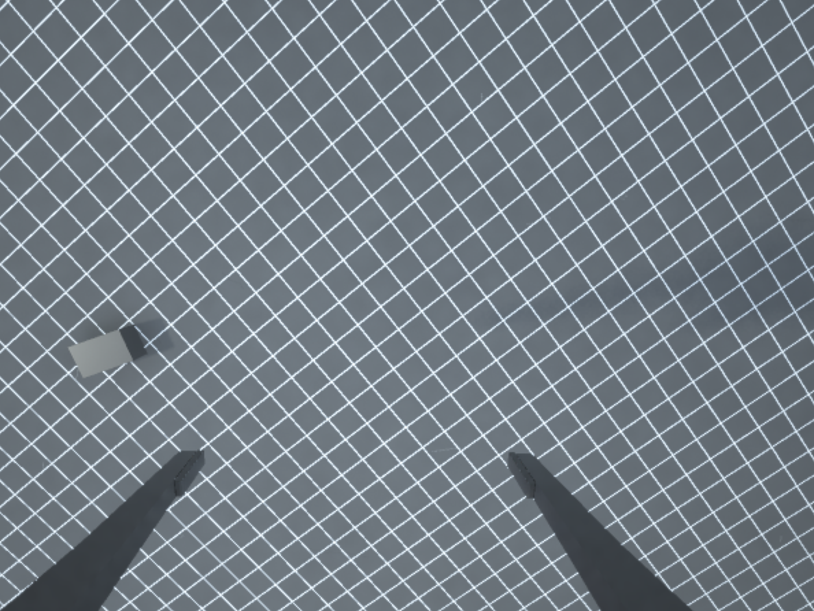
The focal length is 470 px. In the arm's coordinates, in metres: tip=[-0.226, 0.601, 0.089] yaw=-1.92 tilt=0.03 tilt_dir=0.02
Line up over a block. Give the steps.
Block: pixel (107, 351)
Going straight down, the gripper lands at: (362, 368)
Error right in the image ≈ -0.133 m
Error up in the image ≈ 0.011 m
Image right, in the arm's axes = (cos(yaw), sin(yaw)) = (cos(-1.92), sin(-1.92)) = (-0.342, -0.940)
Image up, in the arm's axes = (-sin(yaw), cos(yaw)) = (0.940, -0.342)
Move = error right × image right + error up × image up = -0.133 × (-0.342, -0.940) + 0.011 × (0.940, -0.342) = (0.056, 0.121) m
New position = tip + move = (-0.226, 0.601) + (0.056, 0.121) = (-0.170, 0.722) m
Length of the move = √(0.056² + 0.121²) = 0.133 m
Lined up before the move (within 0.02 m)? 0.133 ≥ 0.02, so no
